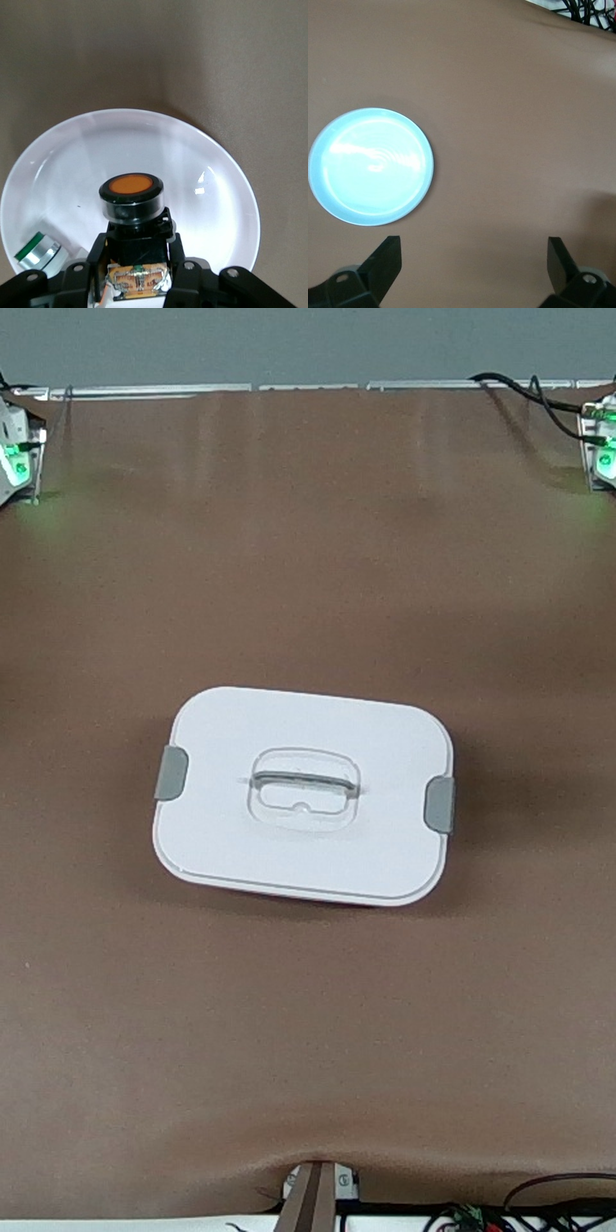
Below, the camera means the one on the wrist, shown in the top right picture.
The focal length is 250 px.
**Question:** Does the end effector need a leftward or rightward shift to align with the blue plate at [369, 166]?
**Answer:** Easy: left.

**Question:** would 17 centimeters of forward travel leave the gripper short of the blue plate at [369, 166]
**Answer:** yep

